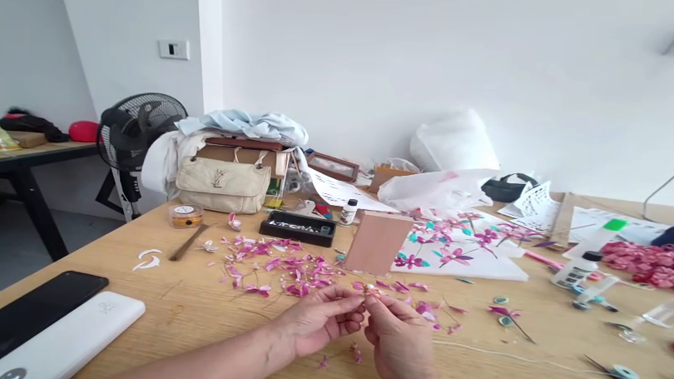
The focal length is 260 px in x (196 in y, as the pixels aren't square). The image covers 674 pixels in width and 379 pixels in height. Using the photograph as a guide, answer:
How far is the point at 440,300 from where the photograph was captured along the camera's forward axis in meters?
0.445

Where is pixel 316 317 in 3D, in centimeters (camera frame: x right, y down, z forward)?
(-2.2, 18.4, 26.6)

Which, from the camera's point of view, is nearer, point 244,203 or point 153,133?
point 244,203

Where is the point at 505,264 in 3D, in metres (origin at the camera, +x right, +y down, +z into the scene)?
(0.322, 0.200, 0.582)

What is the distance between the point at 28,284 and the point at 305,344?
41.1 centimetres

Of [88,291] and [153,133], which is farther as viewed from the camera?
[153,133]

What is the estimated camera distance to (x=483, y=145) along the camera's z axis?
118.1cm

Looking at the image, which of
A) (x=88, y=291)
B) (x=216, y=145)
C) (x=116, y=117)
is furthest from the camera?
(x=116, y=117)

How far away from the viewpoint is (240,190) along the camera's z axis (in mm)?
586

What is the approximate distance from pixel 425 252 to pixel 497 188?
77.2 centimetres

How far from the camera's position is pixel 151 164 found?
0.645 meters

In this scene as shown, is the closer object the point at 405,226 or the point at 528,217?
the point at 405,226

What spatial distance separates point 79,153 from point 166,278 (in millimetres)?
1089

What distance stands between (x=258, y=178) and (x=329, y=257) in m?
0.293

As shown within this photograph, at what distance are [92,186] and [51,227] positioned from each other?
0.913 metres

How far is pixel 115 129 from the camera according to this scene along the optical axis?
74.4 cm

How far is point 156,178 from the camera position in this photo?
0.648m

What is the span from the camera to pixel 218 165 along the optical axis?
1.975ft

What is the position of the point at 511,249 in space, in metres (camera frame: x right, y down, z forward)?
(0.351, 0.171, 0.622)

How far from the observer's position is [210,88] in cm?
105.3

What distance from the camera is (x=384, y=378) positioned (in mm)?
250

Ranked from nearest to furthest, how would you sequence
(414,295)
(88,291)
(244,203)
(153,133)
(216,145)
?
(88,291) → (414,295) → (244,203) → (216,145) → (153,133)

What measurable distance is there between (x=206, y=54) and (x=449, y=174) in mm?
1003
